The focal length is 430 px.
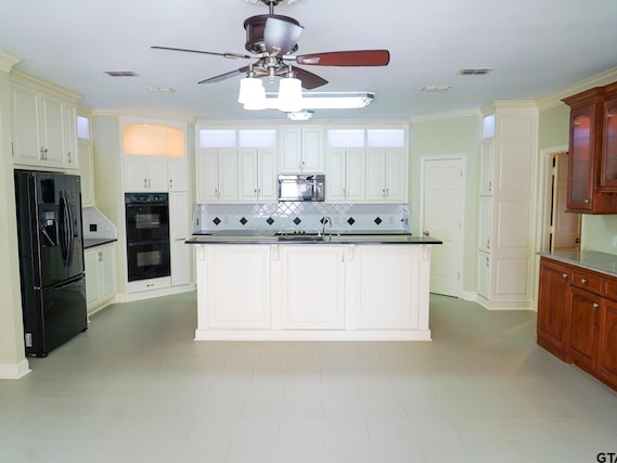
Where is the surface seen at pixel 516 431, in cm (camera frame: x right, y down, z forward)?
(132, 127, 273)

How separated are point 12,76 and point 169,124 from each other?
8.65 feet

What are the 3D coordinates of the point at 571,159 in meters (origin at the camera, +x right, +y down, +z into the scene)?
(2.56, -0.70, 4.19)

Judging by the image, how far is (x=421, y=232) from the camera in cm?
644

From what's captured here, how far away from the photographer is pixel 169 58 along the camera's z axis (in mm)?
3510

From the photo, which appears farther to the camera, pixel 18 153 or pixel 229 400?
pixel 18 153

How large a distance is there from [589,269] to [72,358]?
4.52 meters

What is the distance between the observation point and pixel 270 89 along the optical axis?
181 inches

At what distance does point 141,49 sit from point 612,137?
394 centimetres

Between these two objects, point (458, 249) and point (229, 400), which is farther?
point (458, 249)

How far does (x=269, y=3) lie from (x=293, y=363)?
2818mm

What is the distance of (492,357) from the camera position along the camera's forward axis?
3.94 m

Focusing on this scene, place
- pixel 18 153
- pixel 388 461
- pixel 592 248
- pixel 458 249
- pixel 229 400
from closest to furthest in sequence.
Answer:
pixel 388 461
pixel 229 400
pixel 18 153
pixel 592 248
pixel 458 249

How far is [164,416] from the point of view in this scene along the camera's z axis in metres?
2.88

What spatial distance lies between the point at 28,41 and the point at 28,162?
1.17 m

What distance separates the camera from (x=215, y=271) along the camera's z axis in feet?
14.3

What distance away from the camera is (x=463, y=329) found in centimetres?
474

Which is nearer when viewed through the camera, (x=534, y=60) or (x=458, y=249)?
(x=534, y=60)

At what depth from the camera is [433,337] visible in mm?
4461

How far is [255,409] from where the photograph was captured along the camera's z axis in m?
2.99

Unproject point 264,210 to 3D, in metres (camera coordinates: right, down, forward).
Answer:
(-0.73, -0.34, 7.02)

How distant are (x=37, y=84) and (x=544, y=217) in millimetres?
5735

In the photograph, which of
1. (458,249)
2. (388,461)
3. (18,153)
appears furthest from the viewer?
(458,249)
